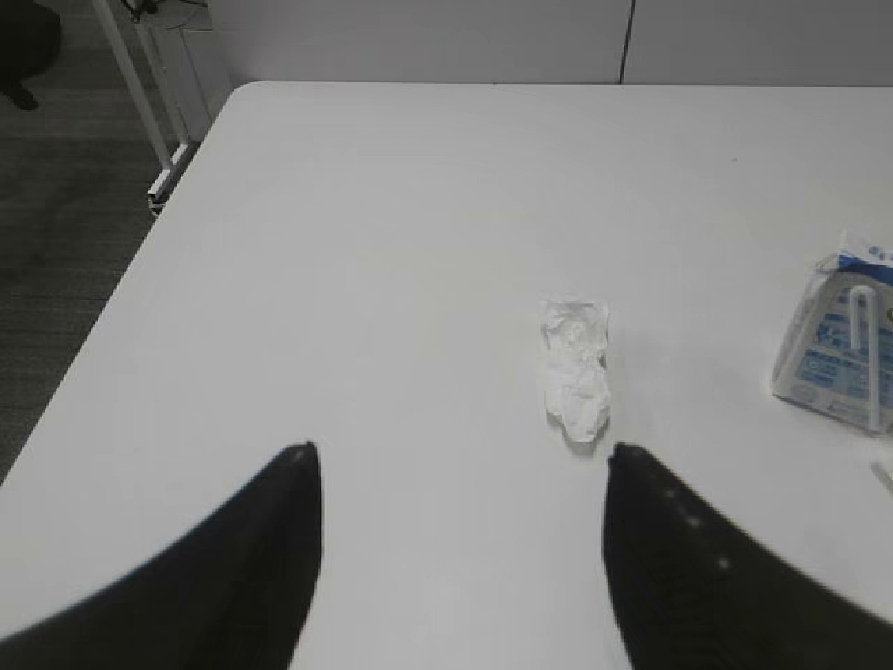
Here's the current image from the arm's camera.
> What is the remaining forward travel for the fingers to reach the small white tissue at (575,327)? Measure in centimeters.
about 31.1 cm
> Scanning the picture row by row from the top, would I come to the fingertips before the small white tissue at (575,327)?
no
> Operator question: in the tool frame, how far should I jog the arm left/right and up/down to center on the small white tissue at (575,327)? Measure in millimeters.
right by 77 mm, down by 89 mm
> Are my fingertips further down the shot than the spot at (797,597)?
no
